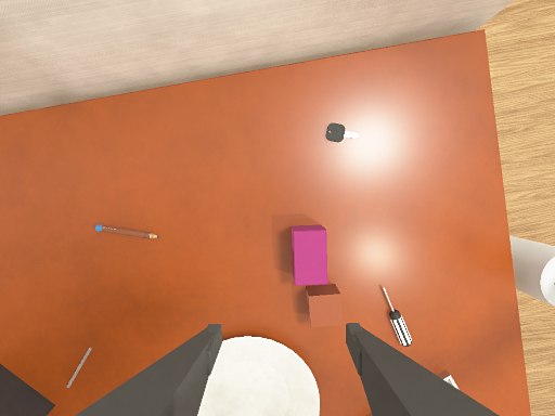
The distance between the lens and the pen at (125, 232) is 49.1cm.
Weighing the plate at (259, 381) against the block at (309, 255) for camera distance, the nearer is the block.
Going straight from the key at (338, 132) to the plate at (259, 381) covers 40.4cm.
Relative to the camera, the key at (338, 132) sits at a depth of 48.6cm.
